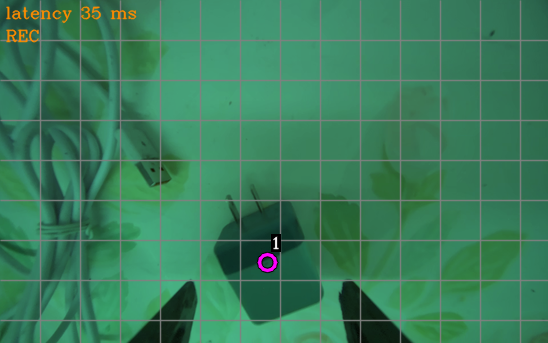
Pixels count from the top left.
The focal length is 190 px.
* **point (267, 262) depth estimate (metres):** 0.092
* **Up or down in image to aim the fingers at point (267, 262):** up
